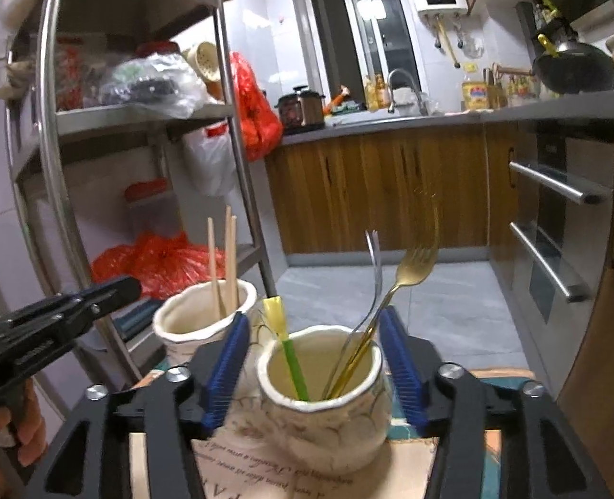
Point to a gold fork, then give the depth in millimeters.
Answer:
(412, 272), 177 millimeters

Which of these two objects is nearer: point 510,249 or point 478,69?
point 510,249

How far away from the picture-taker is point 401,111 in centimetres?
165.7

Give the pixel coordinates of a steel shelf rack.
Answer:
(76,128)

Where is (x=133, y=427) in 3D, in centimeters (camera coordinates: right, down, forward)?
(-5.1, 5.3, 6.4)

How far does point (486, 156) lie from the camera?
1.196 m

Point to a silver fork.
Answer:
(375, 261)

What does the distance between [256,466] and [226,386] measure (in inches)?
6.92

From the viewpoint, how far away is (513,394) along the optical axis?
0.065 metres

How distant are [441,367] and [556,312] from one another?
75.3 centimetres

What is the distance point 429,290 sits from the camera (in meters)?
1.303

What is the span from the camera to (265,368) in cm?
18.0

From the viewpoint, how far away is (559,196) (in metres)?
0.500

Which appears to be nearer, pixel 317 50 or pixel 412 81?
pixel 412 81

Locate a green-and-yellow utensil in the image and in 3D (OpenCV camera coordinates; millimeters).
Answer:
[286, 343], at (-15, 66, 198)

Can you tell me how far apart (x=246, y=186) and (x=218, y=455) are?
725mm

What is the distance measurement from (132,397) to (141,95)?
0.572 meters

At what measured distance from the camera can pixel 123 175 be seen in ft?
2.566

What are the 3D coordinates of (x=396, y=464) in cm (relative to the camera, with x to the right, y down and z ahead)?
(6.7, 16.8, 17.5)

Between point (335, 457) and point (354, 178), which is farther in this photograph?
point (354, 178)

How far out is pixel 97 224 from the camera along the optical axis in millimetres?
699
